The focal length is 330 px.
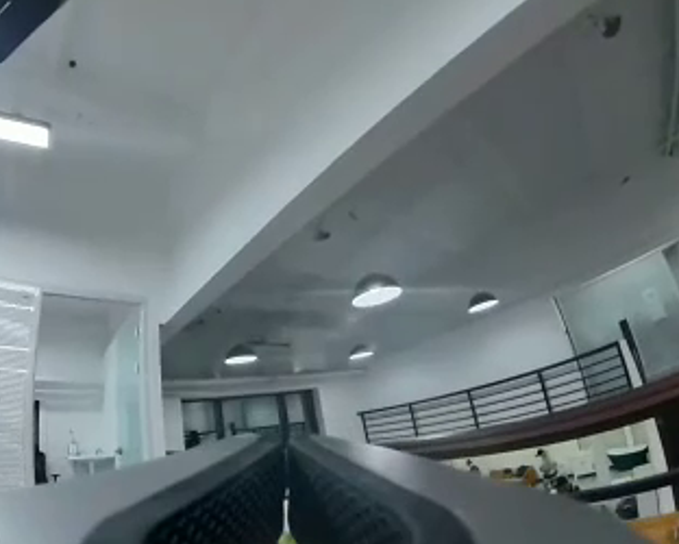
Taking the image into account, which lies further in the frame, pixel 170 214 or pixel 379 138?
pixel 170 214

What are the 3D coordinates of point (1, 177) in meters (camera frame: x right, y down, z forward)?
(-3.088, -0.924, 2.038)

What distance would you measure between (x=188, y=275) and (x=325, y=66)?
1852 mm

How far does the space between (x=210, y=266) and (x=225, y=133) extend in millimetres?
1057

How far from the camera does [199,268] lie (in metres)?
2.335

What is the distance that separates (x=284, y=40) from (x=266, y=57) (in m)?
0.196

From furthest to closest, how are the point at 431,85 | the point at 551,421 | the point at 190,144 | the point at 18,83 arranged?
the point at 190,144, the point at 18,83, the point at 431,85, the point at 551,421

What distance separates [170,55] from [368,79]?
1782 millimetres

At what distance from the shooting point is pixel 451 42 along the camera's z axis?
3.455 ft

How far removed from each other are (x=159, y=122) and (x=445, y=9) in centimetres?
247.3

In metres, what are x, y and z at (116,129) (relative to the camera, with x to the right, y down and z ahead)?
(-1.943, -1.304, 2.386)

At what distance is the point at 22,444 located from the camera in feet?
5.017

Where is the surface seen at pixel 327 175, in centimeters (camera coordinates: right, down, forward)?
(-4.8, -44.4, 148.0)

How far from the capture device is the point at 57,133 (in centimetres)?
216.5

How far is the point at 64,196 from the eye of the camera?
8.440 ft

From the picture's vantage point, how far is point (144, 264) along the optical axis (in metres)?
2.839

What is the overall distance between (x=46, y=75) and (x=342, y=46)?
7.566ft

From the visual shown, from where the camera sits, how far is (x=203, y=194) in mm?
2502

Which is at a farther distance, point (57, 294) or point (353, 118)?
point (57, 294)

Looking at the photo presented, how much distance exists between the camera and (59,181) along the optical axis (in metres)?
2.481

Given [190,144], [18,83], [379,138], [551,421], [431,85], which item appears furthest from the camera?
[190,144]

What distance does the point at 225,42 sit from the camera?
2.123 m

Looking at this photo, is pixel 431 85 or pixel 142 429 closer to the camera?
pixel 431 85
